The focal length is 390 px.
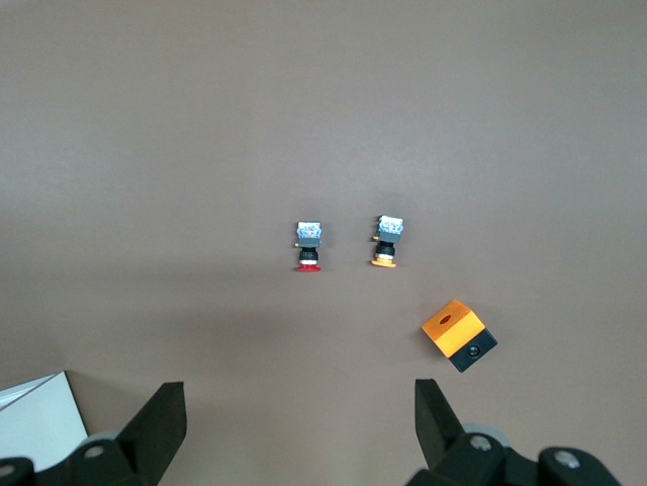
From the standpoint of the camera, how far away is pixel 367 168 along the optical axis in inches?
24.12

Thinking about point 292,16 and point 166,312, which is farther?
point 166,312

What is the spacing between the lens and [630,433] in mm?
669

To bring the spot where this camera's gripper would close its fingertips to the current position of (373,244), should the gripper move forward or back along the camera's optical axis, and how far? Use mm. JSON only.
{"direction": "forward", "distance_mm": 461}

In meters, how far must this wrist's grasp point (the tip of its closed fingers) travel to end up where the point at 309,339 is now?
0.48

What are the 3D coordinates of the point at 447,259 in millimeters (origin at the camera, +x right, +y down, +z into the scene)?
(196, 24, 630)

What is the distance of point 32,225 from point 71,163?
11.6cm

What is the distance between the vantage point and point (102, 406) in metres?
0.64

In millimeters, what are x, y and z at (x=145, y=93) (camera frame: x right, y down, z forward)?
(-276, -231, 594)

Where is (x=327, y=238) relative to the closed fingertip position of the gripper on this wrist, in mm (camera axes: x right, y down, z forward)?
(13, -70, 459)

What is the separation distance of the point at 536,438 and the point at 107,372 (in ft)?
2.40

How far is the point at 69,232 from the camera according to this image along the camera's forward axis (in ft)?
2.01

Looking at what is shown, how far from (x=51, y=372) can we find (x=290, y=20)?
67.6cm

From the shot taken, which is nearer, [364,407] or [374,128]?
[374,128]

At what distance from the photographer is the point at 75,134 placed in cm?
59.7

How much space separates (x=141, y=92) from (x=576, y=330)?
2.615ft

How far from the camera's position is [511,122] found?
61.0 centimetres

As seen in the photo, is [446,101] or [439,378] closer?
[446,101]

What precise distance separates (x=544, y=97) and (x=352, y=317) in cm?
46.0

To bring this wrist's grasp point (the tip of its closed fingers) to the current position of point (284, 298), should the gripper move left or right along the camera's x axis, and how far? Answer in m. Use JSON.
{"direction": "left", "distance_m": 0.056}

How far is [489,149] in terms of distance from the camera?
613 mm

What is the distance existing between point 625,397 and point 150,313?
80.9 centimetres

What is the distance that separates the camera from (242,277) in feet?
2.05

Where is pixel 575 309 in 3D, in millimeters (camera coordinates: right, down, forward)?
(414, 107, 643)

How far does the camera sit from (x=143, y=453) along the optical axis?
11.6 centimetres
